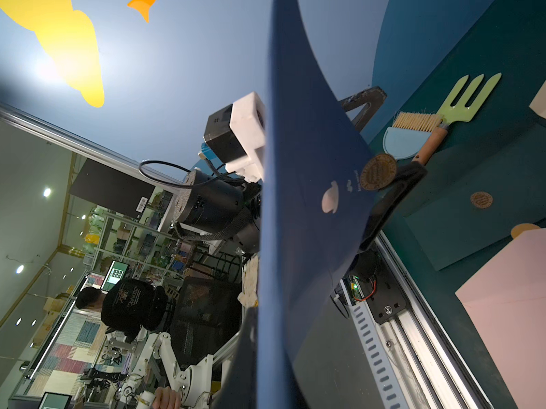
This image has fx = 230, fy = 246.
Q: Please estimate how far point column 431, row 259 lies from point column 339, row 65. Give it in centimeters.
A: 44.3 cm
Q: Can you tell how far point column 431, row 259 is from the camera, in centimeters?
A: 42.1 cm
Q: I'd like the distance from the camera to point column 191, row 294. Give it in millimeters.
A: 1616 mm
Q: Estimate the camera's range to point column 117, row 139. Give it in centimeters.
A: 59.8 cm
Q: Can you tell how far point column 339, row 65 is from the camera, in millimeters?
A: 568 mm
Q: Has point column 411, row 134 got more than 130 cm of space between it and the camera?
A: no
